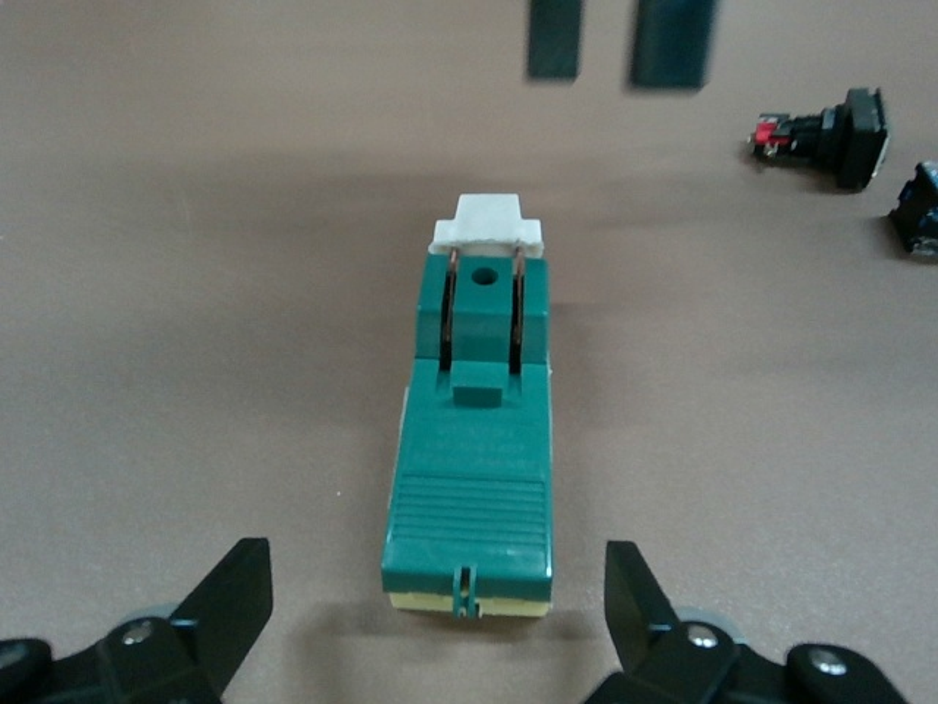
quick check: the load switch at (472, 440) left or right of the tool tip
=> The answer is right.
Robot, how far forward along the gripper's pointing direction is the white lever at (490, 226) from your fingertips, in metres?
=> Around 0.040 metres to go.
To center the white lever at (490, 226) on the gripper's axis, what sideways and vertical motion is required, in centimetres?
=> Go 1.6 centimetres right and 10.4 centimetres up.
